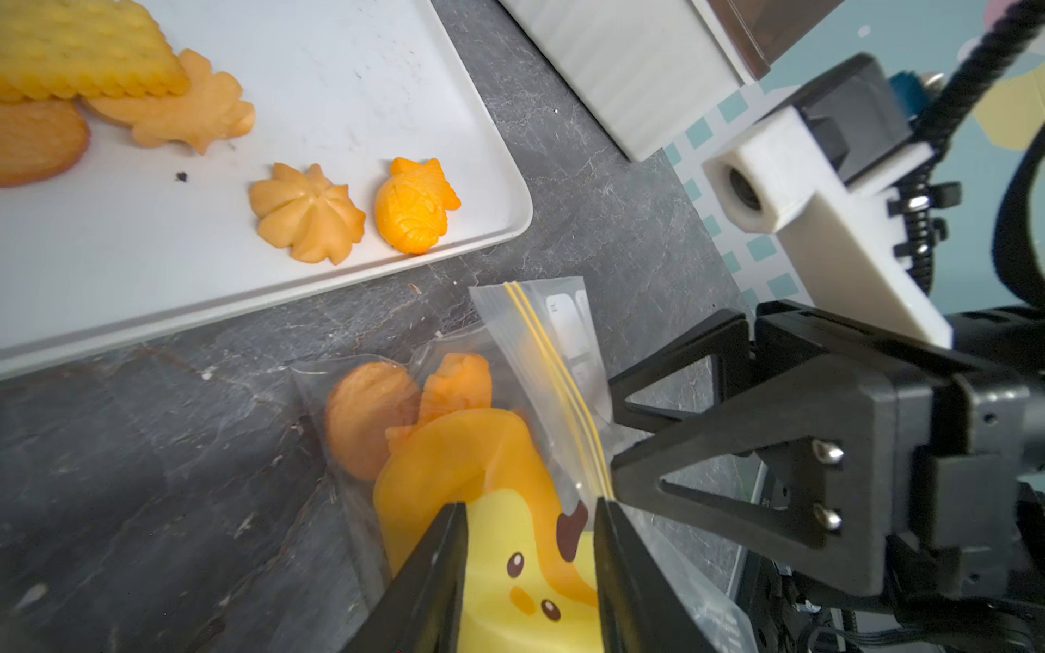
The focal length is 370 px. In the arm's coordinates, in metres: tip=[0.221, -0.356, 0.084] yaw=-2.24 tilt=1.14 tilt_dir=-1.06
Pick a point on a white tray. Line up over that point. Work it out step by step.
White tray: pixel (136, 254)
Spot straight below the gripper: (413, 531)
Error right in the picture ~ -0.108 m
Error up in the picture ~ 0.072 m
Picture right, in the arm's axes = (cos(yaw), sin(yaw)) = (cos(-2.24), sin(-2.24)) = (-0.620, -0.784)
Picture up, in the arm's axes = (-sin(yaw), cos(yaw)) = (0.784, -0.620)
Move = error right * picture right + error up * picture up = -0.108 * (-0.620, -0.784) + 0.072 * (0.784, -0.620) = (0.123, 0.040) m
New position = tip + move = (0.221, -0.356) + (0.123, 0.040) = (0.344, -0.316) m
Distance to move = sqrt(0.123**2 + 0.040**2) = 0.129 m
Lined up before the move (within 0.02 m)? 0.129 >= 0.02, so no
